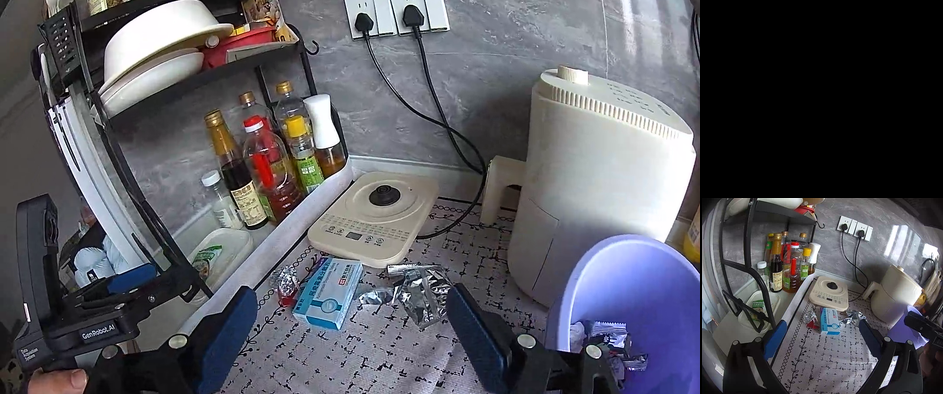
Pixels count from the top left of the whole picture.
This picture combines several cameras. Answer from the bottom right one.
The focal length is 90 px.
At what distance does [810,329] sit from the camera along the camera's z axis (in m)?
0.29

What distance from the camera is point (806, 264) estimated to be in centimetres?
41.4

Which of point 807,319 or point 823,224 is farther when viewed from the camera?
point 823,224

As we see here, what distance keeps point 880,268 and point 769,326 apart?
0.60 m

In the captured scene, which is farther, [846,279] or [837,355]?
[846,279]

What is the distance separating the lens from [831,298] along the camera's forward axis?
39.9 cm

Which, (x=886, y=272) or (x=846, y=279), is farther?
(x=846, y=279)

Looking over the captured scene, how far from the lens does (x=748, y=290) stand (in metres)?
0.29

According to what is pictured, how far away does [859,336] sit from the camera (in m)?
0.30

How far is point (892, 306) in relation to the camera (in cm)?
32.1

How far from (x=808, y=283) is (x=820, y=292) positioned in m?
0.10

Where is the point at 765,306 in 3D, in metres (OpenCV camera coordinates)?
(-0.115, 0.024, 0.163)

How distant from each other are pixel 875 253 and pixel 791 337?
551 millimetres

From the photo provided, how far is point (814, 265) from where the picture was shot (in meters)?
0.47

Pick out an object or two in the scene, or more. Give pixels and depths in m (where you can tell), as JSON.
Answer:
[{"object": "purple bin", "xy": [912, 330]}, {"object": "red scrap", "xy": [812, 324], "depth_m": 0.301}, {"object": "cream induction cooker", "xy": [830, 293], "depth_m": 0.424}, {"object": "crumpled foil wrapper", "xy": [854, 317], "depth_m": 0.343}, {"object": "crumpled foil ball", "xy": [809, 316], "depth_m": 0.309}]

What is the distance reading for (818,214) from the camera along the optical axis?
1.141 ft

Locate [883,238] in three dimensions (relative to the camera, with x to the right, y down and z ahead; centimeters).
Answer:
(32.8, -30.4, 34.6)

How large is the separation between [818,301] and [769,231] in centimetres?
39.1
